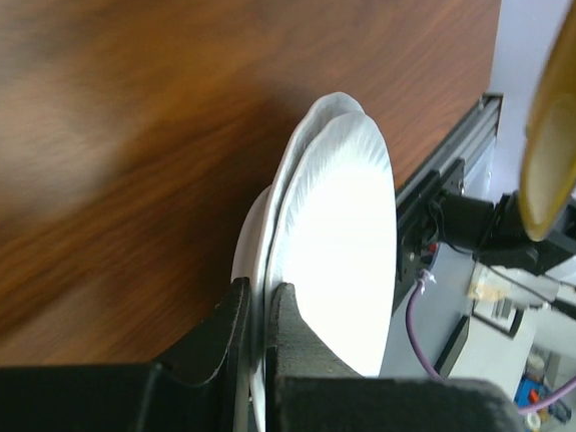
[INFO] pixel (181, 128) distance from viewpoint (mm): 178
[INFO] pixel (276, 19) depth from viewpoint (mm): 207
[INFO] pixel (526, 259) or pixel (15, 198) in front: pixel (15, 198)
